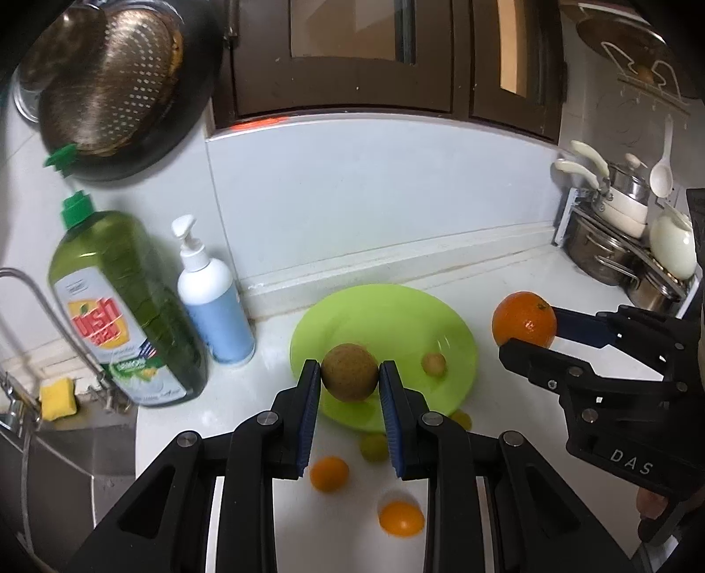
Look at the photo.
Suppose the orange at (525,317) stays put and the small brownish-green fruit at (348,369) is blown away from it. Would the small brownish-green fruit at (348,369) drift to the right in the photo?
no

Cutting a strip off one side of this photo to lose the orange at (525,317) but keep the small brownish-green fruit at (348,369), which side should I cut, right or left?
right

